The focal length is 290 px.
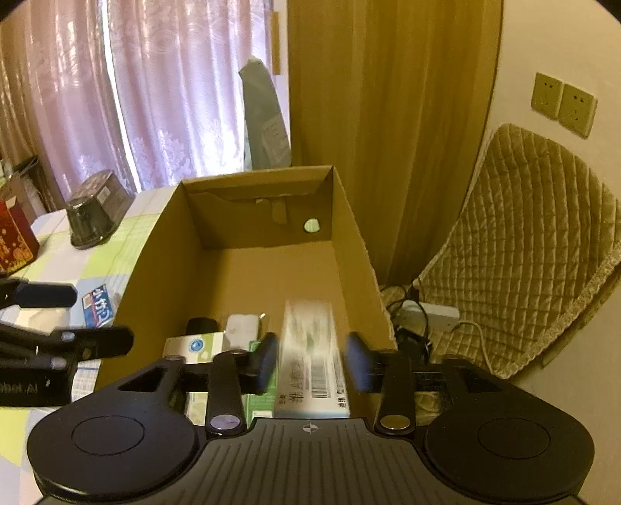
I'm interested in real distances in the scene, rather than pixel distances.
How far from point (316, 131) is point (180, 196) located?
1.164 feet

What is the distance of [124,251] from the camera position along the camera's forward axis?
45.2 centimetres

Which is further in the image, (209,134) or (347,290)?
(209,134)

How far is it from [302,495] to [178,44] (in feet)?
5.04

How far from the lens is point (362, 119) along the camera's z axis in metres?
0.57

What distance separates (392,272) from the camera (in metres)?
0.94

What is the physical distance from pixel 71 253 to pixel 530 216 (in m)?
0.93

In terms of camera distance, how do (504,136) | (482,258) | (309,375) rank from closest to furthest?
(309,375)
(504,136)
(482,258)

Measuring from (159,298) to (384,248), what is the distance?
2.294 ft

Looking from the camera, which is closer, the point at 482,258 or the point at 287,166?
the point at 287,166

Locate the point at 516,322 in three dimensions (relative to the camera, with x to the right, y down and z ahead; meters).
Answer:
(0.416, 0.108, 0.469)

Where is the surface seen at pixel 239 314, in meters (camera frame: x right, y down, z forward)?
(-0.089, 0.058, 0.360)

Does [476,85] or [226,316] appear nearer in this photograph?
[226,316]

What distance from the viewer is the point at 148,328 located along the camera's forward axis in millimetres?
248

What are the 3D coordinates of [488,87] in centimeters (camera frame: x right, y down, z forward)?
(43.9, -44.6, 51.0)

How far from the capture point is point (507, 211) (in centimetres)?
50.8

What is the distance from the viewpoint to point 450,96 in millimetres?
535

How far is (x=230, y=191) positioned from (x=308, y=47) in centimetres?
34.9

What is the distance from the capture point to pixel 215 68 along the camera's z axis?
1061 mm

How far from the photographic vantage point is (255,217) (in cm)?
40.5

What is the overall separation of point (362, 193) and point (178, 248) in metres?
0.50

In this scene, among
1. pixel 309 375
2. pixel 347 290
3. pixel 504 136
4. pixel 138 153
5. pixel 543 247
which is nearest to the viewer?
pixel 309 375

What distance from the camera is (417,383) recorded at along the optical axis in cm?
8.1
